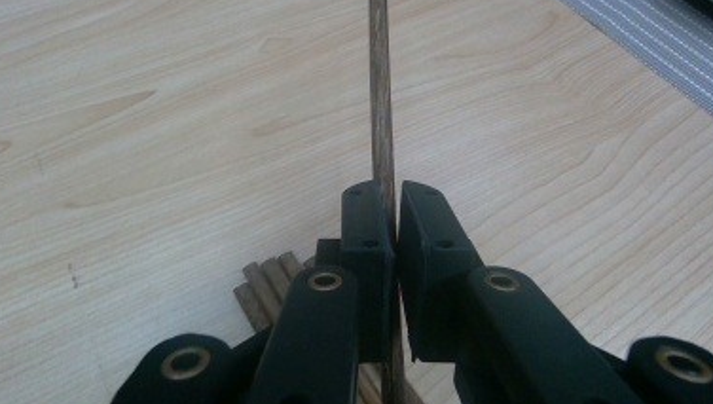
Is the spot at (x=54, y=253) less than 10 cm away from where the picture was taken? Return JSON.
Answer:
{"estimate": false}
Is the spot at (x=114, y=355) less than 8 cm away from where the picture was taken? Return JSON.
Answer:
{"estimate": false}
Is the spot at (x=165, y=293) less than 32 cm away from where the picture was taken? Return JSON.
Answer:
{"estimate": true}
Is the spot at (x=217, y=67) less than 56 cm away from where the picture was taken? Return JSON.
Answer:
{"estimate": true}
Is the spot at (x=687, y=319) less than 12 cm away from where the picture was taken? Return JSON.
Answer:
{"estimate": false}
Is the spot at (x=114, y=272) less than 40 cm away from where the picture was taken? Return JSON.
Answer:
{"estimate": true}
